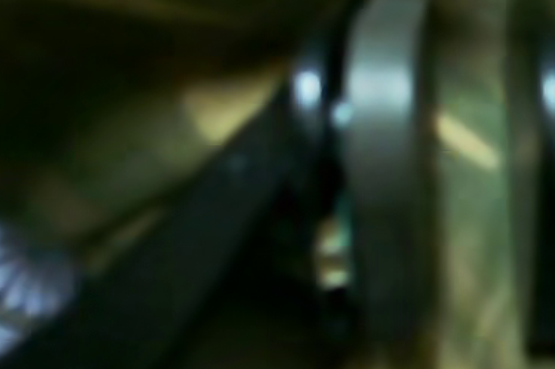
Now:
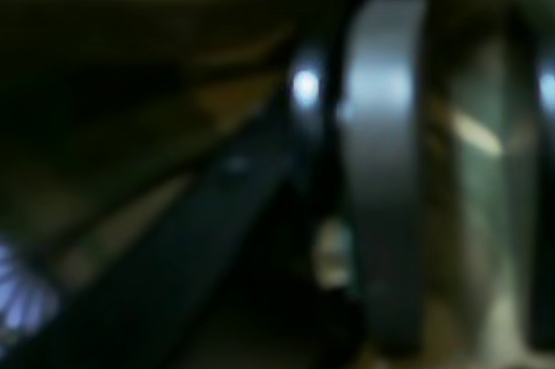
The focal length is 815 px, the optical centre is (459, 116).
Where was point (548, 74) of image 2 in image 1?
on the gripper
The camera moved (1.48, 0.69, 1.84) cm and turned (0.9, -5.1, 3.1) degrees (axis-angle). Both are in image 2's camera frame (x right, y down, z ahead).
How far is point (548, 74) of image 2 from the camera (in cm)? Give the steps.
Match in image 1: it moves with the camera, so can't triangulate
Depth by eye ≈ 9.3 cm
